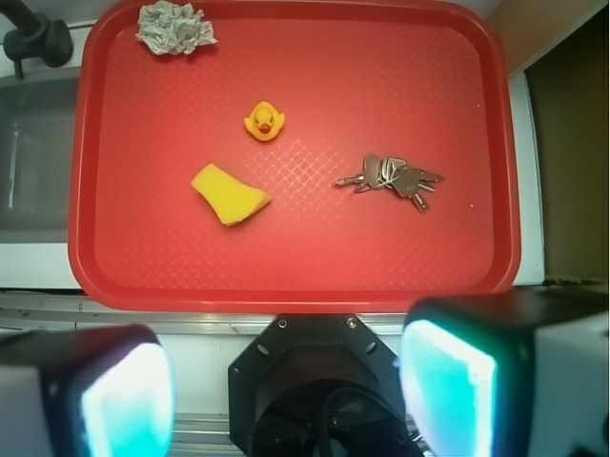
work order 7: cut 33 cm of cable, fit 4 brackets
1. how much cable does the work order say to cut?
33 cm of cable
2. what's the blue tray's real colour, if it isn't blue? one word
red
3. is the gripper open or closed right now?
the gripper is open, with a wide gap between its two fingers.
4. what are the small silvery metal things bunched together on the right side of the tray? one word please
keys
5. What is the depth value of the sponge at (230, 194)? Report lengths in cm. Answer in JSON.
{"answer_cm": 26.1}
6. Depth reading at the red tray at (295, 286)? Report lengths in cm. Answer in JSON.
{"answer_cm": 28.1}
